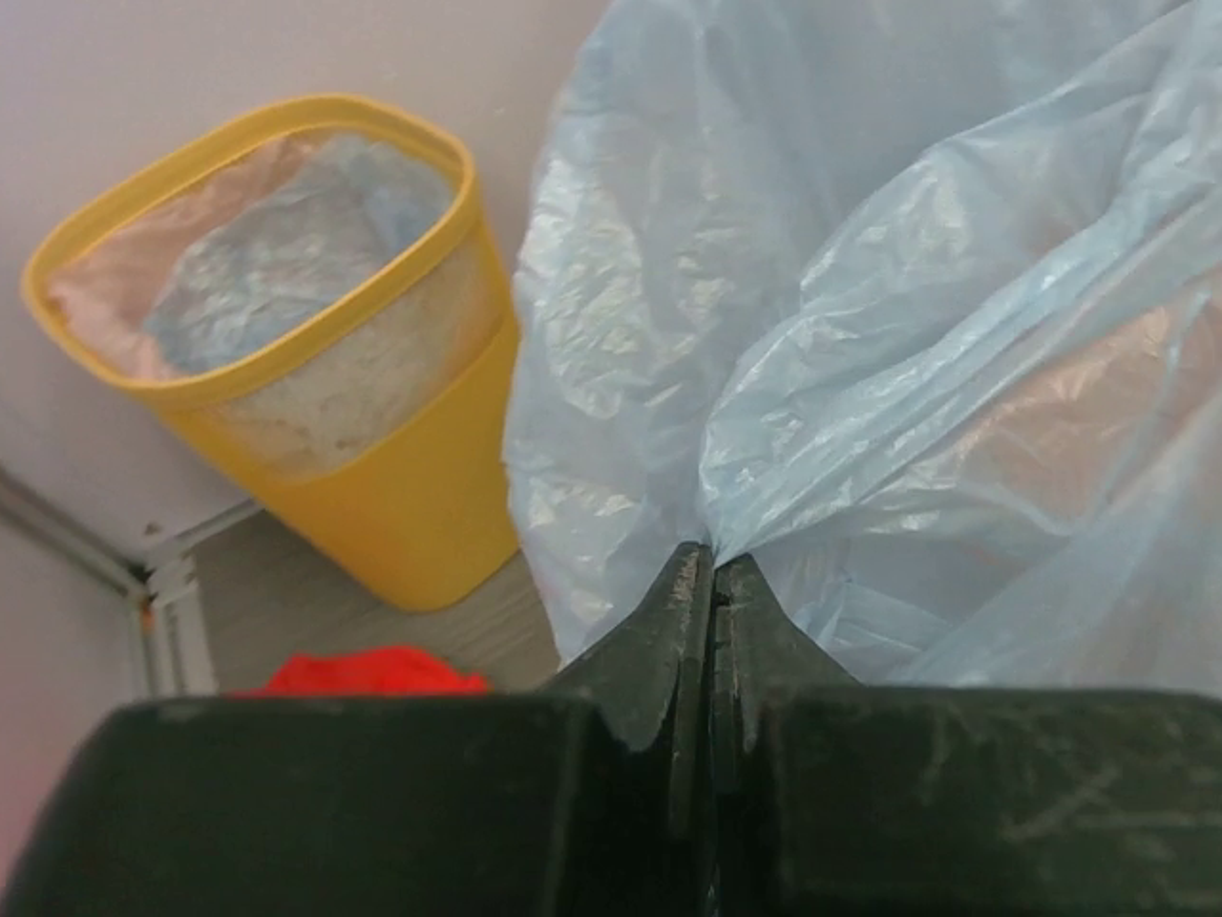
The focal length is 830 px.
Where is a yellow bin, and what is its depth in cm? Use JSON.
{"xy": [394, 507], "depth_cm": 55.6}
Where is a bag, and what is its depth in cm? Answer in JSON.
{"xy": [984, 262], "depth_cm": 17.2}
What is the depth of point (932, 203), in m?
0.173
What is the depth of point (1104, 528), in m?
0.160
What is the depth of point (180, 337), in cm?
58.3
